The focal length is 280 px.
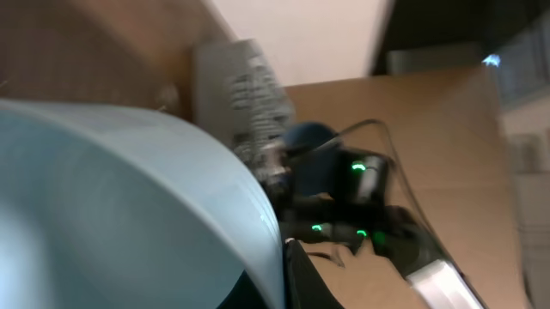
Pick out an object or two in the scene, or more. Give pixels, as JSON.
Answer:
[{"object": "cup", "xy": [113, 197]}]

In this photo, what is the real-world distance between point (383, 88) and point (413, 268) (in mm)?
791

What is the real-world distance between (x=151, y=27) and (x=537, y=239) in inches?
129.92

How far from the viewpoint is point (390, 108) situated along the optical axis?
3.200 ft

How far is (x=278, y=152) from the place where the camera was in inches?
13.20

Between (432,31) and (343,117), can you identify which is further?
(343,117)

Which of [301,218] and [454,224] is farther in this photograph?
[454,224]

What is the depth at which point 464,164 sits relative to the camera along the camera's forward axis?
90.9cm

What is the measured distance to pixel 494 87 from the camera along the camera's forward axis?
35.95 inches

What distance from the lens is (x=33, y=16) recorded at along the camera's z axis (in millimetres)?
218

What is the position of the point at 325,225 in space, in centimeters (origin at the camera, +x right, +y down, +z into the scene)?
(5.9, 8.6, 34.1)

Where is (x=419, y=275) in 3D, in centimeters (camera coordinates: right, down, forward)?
(16.8, 14.3, 32.6)

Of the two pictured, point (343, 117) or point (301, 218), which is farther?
point (343, 117)

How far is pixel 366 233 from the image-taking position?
13.56 inches

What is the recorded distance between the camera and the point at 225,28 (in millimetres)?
649

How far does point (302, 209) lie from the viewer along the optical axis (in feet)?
1.123

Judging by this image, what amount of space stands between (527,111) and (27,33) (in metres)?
2.278

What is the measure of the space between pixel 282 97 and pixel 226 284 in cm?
73.9
